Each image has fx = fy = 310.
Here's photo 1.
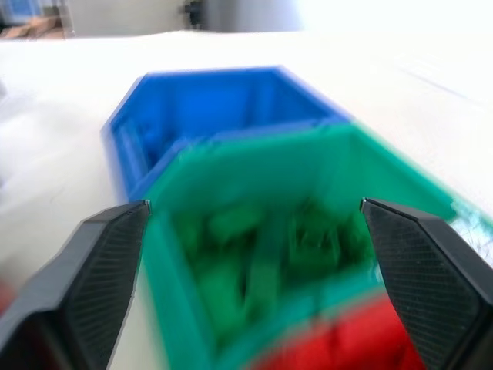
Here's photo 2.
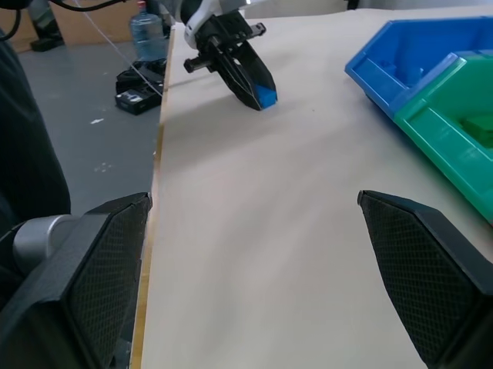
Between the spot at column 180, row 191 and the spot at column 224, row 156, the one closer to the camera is the spot at column 180, row 191.
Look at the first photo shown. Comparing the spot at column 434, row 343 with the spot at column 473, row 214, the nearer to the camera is the spot at column 434, row 343.
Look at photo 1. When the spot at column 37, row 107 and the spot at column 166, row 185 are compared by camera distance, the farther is the spot at column 37, row 107.
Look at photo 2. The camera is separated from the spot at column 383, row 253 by 8.7 centimetres.
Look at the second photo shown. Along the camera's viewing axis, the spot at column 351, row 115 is 31.8 centimetres out.
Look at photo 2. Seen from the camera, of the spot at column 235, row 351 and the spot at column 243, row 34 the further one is the spot at column 243, row 34.
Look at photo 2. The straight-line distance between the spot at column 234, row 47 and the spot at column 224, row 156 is 13.5 centimetres.
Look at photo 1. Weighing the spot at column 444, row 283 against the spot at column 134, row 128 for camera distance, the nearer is the spot at column 444, row 283.
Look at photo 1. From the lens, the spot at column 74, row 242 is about 6.5 centimetres away.
